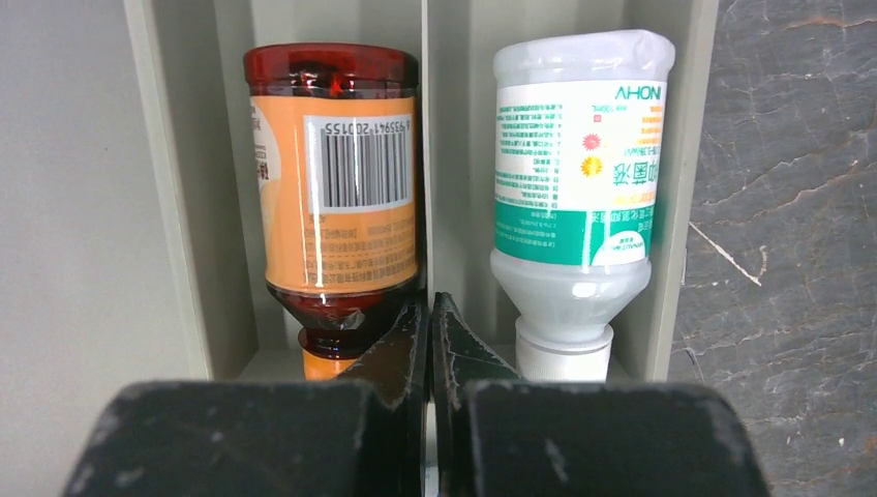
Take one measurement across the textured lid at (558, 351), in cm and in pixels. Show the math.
True span ≈ 2.8 cm
Endpoints: (516, 350), (609, 354)
Span in pixels = √((609 - 516)² + (354 - 350)²) = 93 px
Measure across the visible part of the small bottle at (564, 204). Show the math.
True span ≈ 4.2 cm
Endpoints: (495, 203), (652, 206)
Span in pixels = √((652 - 495)² + (206 - 203)²) = 157 px
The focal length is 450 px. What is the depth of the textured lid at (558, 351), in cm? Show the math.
Depth = focal length × true span / span in pixels = 450 × 2.8 / 93 = 13.5 cm
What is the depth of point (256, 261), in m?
0.159
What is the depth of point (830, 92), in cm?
25.6
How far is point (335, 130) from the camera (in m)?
0.107
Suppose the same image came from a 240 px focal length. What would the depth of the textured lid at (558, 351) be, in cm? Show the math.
Depth = focal length × true span / span in pixels = 240 × 2.8 / 93 = 7.2 cm
